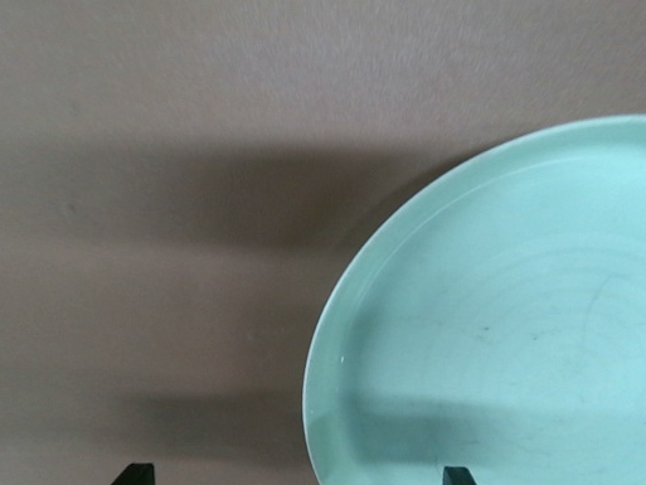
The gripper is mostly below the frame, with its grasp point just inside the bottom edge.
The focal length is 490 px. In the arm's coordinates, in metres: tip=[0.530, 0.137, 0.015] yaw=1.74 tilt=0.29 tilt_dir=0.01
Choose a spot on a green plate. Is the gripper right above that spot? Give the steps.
Green plate: pixel (529, 350)
Going straight down, the gripper lands at: (303, 457)
Gap right in the picture ≈ 0.078 m
Gap up in the picture ≈ 0.035 m
Picture right, in the arm's axes = (cos(yaw), sin(yaw)) = (cos(1.74), sin(1.74)) = (-0.168, 0.986)
Picture up, in the arm's axes = (-sin(yaw), cos(yaw)) = (-0.986, -0.168)
Move = gap right × picture right + gap up × picture up = 0.078 × (-0.168, 0.986) + 0.035 × (-0.986, -0.168) = (-0.048, 0.071) m
Goal = tip + move = (0.530, 0.137) + (-0.048, 0.071) = (0.482, 0.208) m
Length of the move = √((-0.048)² + 0.071²) = 0.086 m
Lined up (within 0.02 m)? 0.086 ≥ 0.02, so no
